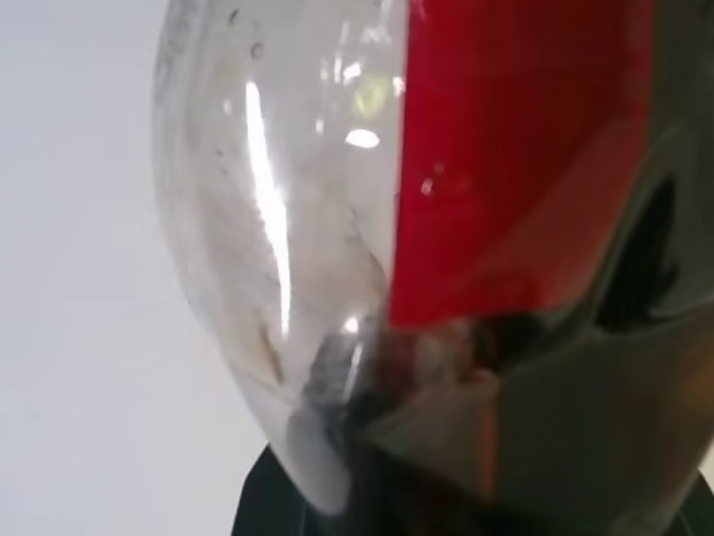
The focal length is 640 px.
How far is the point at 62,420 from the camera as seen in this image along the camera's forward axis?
12.40 inches

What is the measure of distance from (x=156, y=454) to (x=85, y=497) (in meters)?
0.042

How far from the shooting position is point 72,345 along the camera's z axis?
31.5cm

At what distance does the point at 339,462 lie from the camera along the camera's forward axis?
0.062m

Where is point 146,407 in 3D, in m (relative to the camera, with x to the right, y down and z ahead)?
(-0.100, 0.067, 0.310)

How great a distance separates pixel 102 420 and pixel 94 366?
0.026 meters

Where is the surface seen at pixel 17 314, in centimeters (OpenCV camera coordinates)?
(-16.6, 2.3, 31.9)

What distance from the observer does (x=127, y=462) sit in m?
0.310

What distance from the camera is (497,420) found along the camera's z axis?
0.064m

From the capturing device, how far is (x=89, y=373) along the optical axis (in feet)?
1.030

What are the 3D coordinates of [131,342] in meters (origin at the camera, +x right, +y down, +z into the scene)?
(-0.107, 0.036, 0.311)

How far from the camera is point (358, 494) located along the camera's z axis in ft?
0.196

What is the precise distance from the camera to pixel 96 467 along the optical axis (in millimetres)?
312

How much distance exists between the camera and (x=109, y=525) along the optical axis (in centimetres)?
31.0
